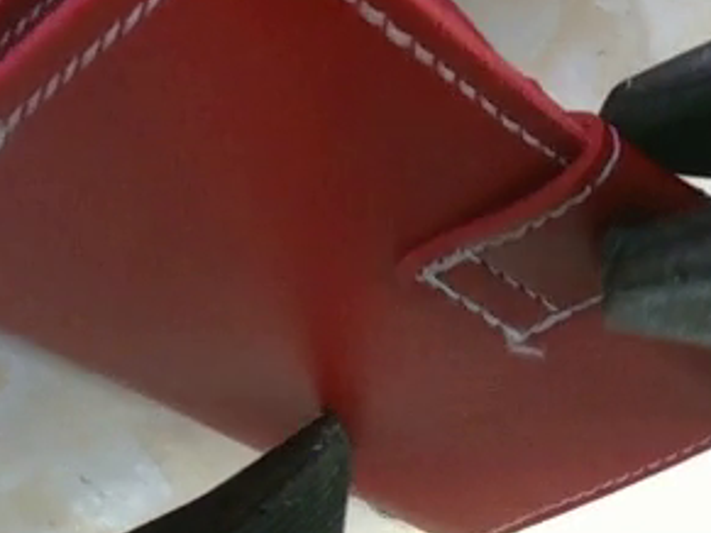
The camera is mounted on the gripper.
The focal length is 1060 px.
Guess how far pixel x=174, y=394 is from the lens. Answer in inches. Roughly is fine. It's roughly 6 in from the lens.
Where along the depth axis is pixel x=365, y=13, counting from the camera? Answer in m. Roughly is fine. About 0.09 m from the camera.
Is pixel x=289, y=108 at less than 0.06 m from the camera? no
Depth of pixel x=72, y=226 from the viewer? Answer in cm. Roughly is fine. Around 12 cm.
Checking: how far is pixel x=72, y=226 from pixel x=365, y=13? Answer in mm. Close to 43 mm.
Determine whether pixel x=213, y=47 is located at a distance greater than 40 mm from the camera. yes
